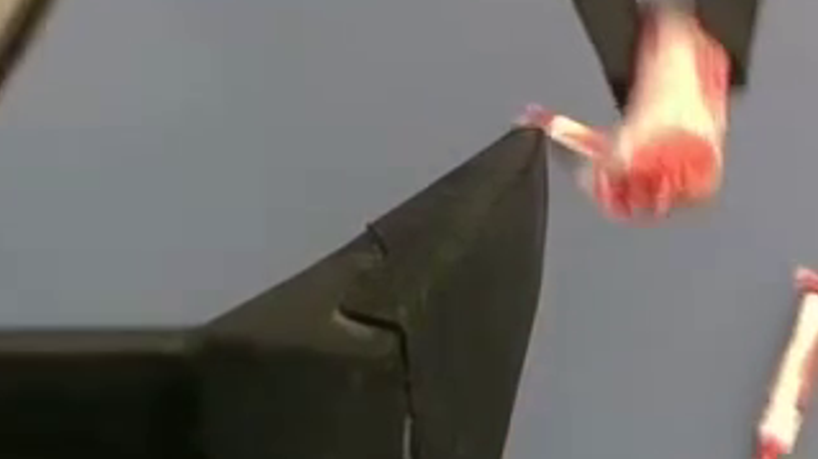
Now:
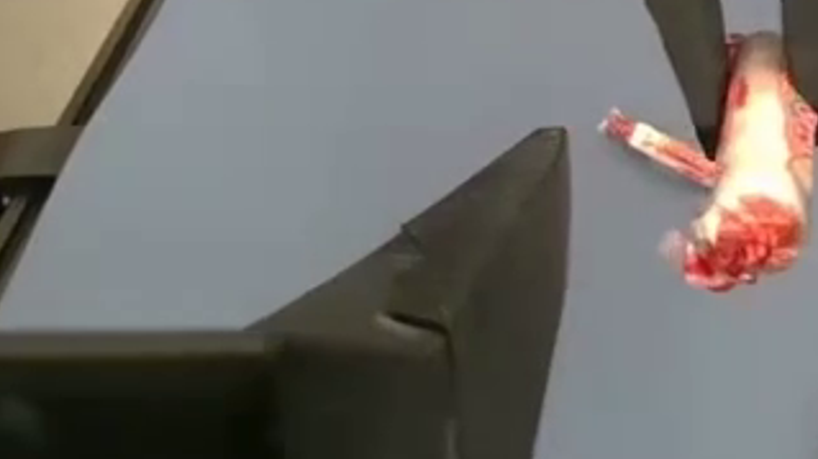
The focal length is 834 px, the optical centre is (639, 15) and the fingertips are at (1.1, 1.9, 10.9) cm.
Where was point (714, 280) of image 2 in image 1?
[630, 214]
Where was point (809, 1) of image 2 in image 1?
out of view
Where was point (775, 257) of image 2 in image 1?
[691, 190]
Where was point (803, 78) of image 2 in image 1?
[714, 22]
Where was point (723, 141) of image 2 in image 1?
[636, 86]
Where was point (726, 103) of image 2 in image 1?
[638, 52]
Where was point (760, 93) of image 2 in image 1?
[671, 37]
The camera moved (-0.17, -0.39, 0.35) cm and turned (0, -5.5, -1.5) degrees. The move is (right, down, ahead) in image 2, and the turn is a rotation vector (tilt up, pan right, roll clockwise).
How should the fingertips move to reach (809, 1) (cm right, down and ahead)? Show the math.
Match in image 1: out of view, so can't triangulate
Depth by eye ≈ 13.8 cm
Right of the camera = (x - centre x) · depth / focal length = (809 - 639) · 13.8 / 834 = 2.8 cm
Down from the camera = (y - centre y) · depth / focal length = (1 - 15) · 13.8 / 834 = -0.2 cm
Offset = (right, down, depth) - fingertips = (2.8, -0.2, 13.8) - (1.1, 1.9, 10.9) = (1.7, -2.1, 2.9) cm
Would the fingertips close on that exact spot? no
